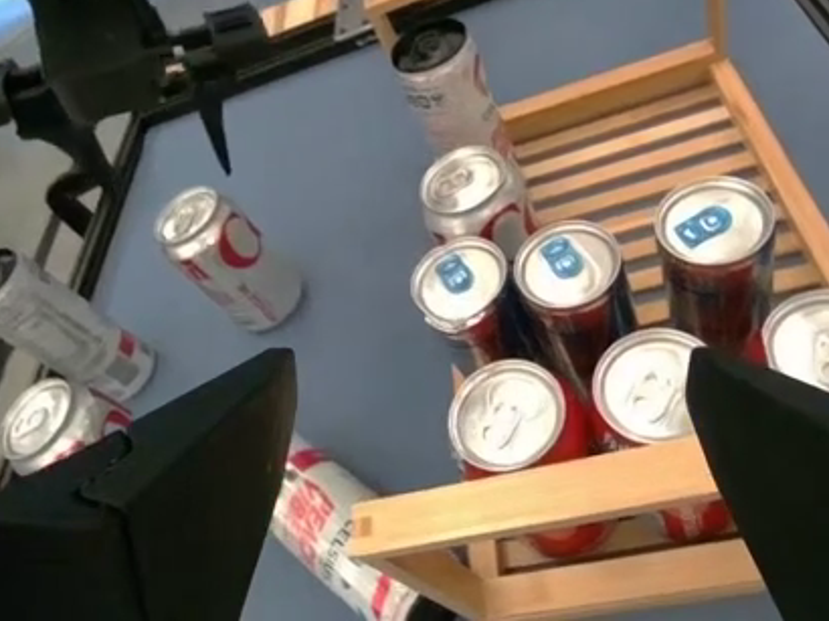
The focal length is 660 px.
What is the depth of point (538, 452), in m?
0.276
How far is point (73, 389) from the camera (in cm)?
43.7
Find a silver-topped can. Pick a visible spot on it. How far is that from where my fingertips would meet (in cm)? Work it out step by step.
Where the fingertips would meet: pixel (491, 377), depth: about 11.0 cm
Silver-topped can: pixel (714, 223), depth: about 30.4 cm
Forward = object depth - fingertip depth = 30.4 - 11.0 = 19.4 cm
Right of the fingertips: about 12.2 cm
Down from the fingertips: about -3.7 cm
Straight-line distance = sqrt(forward^2 + right^2 + down^2) = sqrt(19.4^2 + 12.2^2 + (-3.7)^2) = 23.2 cm
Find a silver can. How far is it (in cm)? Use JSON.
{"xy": [57, 419], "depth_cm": 41.3}
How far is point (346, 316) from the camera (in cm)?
53.9
